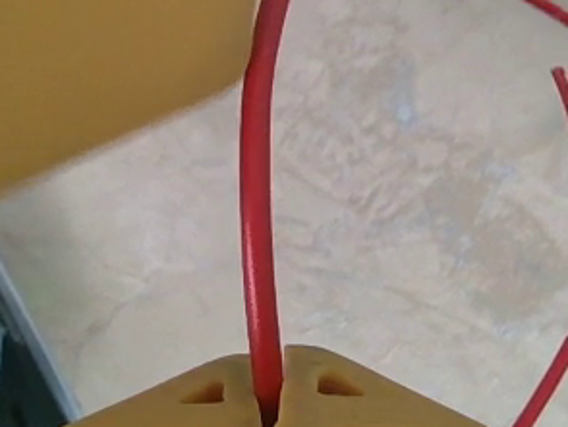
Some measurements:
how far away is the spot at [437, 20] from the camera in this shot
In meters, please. It's about 0.343 m away.
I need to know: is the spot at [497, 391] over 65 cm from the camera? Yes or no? No.
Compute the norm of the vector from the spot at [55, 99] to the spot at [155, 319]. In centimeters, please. approx 32.2 cm
